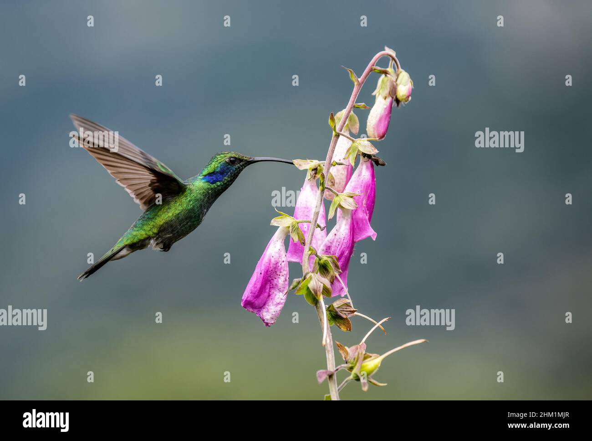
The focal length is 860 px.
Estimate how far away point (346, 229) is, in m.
0.379
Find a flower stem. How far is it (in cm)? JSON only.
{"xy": [318, 209], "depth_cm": 35.2}
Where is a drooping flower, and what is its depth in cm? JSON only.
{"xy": [269, 281], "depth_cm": 38.2}
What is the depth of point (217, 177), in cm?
46.5
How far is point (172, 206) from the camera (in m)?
0.482
